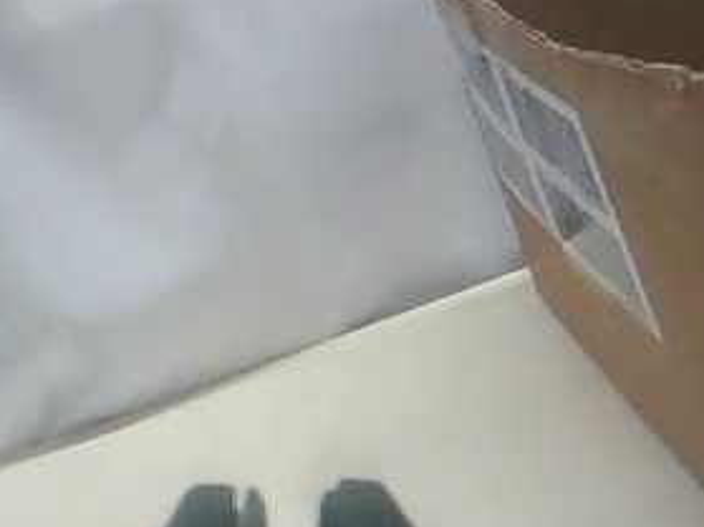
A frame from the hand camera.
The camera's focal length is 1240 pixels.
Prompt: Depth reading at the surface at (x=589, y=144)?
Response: I'd estimate 398 mm.

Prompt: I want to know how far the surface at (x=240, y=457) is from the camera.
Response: Around 618 mm.

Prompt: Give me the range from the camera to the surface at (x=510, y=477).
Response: 523 mm, roughly.

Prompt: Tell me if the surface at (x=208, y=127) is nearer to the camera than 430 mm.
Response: no

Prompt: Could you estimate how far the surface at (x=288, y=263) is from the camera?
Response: Depth: 696 mm.

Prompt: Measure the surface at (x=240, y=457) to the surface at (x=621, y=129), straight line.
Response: Approximately 318 mm.

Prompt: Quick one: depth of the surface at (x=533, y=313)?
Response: The surface at (x=533, y=313) sits about 650 mm away.

